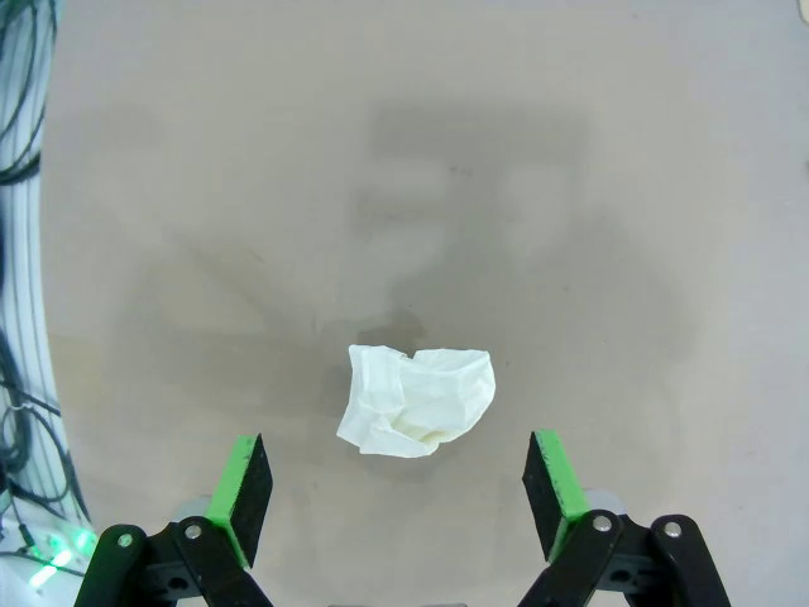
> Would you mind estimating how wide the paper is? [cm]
Around 5.0 centimetres
